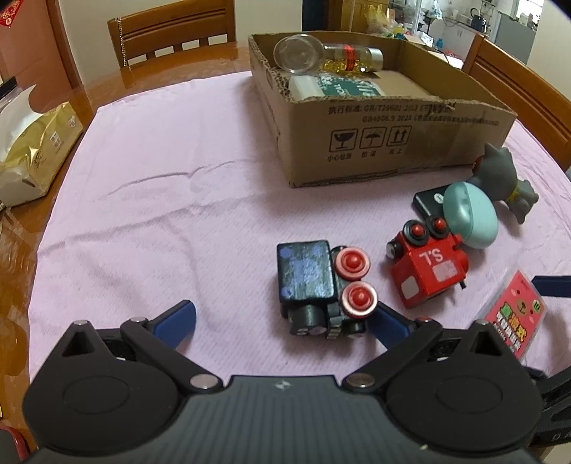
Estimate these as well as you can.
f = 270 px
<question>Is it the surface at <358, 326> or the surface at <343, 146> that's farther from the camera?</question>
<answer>the surface at <343, 146></answer>
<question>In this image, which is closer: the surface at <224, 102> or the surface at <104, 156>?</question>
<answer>the surface at <104, 156></answer>
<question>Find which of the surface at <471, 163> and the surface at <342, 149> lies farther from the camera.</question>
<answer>the surface at <471, 163></answer>
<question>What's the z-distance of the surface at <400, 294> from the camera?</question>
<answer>0.155 meters</answer>
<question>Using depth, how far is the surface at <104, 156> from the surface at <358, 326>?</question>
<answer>0.295 meters</answer>
